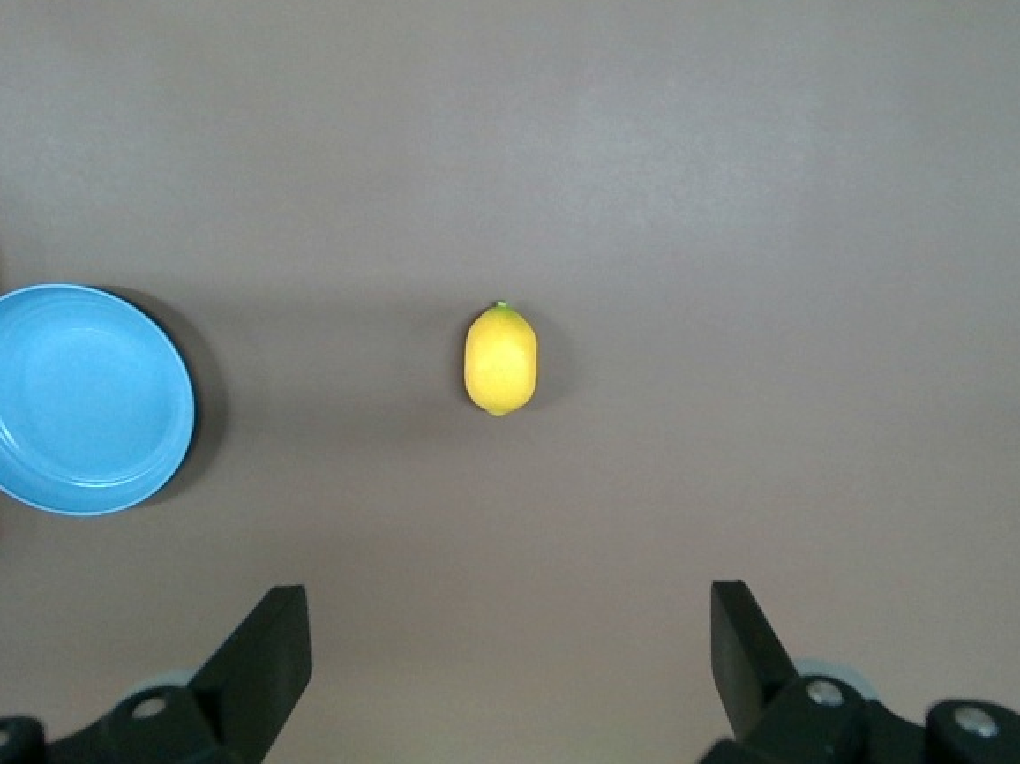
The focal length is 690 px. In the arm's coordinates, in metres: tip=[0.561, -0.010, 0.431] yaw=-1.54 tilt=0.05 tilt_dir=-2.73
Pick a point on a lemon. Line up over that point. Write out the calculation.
Lemon: pixel (500, 339)
Where the gripper would land: (529, 343)
Offset right in the picture: about -0.023 m
Offset up in the picture: about 0.004 m
Picture right, in the arm's axes = (cos(yaw), sin(yaw)) = (cos(-1.54), sin(-1.54)) = (0.031, -1.000)
Picture up, in the arm's axes = (-sin(yaw), cos(yaw)) = (1.000, 0.031)
Move = offset right * picture right + offset up * picture up = -0.023 * (0.031, -1.000) + 0.004 * (1.000, 0.031) = (0.003, 0.023) m
New position = tip + move = (0.561, -0.010) + (0.003, 0.023) = (0.564, 0.013) m
Length of the move = sqrt(0.003^2 + 0.023^2) = 0.023 m
Lined up already (within 0.02 m)? 0.023 >= 0.02, so no
